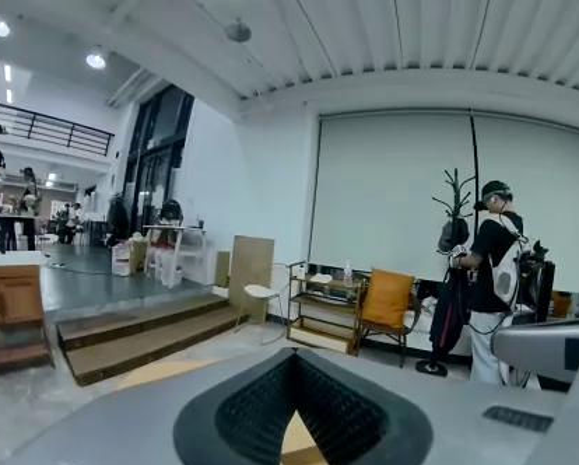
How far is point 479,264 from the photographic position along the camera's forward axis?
107.7 cm

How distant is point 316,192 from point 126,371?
2436 mm

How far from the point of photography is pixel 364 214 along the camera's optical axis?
2.170 m

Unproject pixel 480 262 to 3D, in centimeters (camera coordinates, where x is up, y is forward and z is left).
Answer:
(-17.5, 106.7, -122.0)

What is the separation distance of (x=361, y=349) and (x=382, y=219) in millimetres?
1322

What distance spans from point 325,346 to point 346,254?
97.7cm

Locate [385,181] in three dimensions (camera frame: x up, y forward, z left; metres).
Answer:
(0.548, 2.094, -1.003)

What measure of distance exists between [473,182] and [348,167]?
1312mm

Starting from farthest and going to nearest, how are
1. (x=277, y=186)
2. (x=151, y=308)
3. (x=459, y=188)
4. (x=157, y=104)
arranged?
(x=157, y=104)
(x=277, y=186)
(x=151, y=308)
(x=459, y=188)

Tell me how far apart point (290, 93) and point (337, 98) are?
607mm

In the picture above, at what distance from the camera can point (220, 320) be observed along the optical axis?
2.018 meters

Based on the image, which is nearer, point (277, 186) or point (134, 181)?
point (277, 186)

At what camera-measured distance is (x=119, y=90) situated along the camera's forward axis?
3905mm

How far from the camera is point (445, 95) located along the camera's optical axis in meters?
1.651

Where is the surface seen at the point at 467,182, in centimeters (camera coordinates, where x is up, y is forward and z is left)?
(51.7, 170.2, -174.9)

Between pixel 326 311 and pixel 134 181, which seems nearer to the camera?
pixel 326 311

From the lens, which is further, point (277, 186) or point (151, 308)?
point (277, 186)

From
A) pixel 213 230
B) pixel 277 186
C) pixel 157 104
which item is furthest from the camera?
pixel 157 104

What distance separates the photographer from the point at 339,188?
7.618ft

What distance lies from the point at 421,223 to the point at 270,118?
2.180m

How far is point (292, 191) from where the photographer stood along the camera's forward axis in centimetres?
235.9

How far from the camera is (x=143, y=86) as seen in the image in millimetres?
3939

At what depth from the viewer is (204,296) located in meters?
2.438
